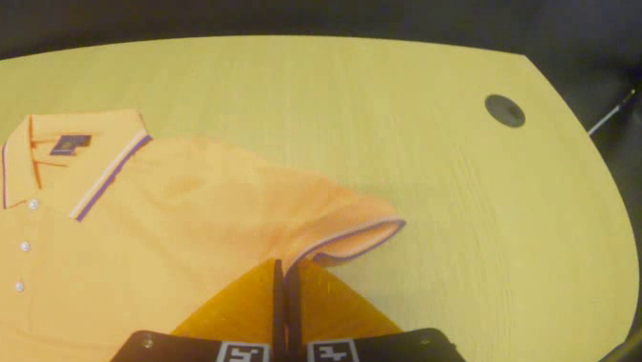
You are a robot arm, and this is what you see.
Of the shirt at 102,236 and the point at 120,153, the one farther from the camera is the point at 120,153.
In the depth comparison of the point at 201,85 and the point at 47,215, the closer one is the point at 47,215.
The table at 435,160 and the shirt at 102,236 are 28 centimetres apart.
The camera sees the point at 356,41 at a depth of 36 centimetres.
